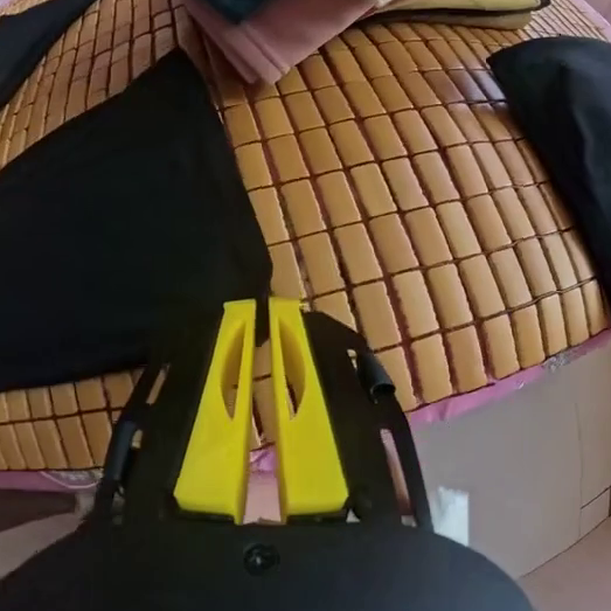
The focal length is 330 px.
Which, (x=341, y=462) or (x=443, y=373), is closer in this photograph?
(x=341, y=462)

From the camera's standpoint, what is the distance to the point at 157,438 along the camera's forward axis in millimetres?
66

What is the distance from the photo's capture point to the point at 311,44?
225 mm

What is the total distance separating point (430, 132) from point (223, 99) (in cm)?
18.7

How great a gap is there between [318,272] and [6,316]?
0.282 meters

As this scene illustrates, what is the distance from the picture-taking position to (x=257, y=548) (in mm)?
46

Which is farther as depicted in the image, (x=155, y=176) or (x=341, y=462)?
(x=155, y=176)

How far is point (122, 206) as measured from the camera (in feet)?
0.776

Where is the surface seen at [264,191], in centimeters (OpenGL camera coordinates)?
(-3.1, 8.9, -24.5)

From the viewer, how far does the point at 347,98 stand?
262mm

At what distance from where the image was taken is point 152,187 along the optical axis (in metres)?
0.240

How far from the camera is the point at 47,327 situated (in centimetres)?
21.9

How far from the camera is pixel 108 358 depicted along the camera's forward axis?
218mm

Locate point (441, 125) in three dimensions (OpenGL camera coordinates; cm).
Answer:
(12.3, 15.6, -25.4)

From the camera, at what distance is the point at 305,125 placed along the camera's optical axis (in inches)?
10.10

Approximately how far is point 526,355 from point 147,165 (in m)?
0.344

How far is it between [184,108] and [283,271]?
0.183m

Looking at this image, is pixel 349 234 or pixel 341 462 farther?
pixel 349 234

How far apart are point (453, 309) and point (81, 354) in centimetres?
28.6

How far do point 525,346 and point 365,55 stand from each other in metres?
0.299

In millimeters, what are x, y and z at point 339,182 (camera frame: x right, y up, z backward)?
(28, 95, -247)
